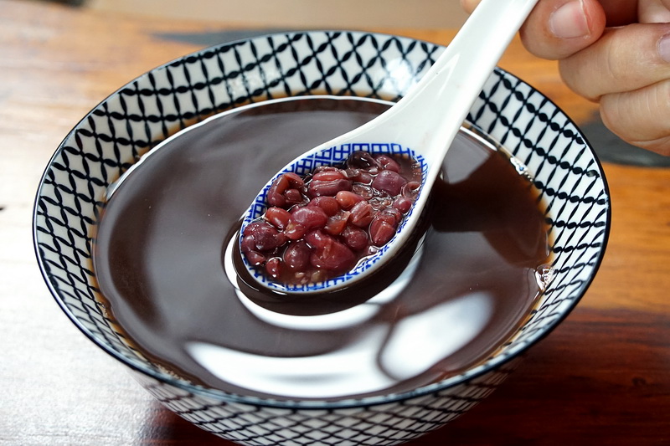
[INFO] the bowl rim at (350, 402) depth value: 8.5 in
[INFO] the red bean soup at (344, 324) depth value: 10.4 in
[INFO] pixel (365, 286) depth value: 10.8 in
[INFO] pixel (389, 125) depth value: 12.1 in
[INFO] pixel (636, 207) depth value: 12.8 in
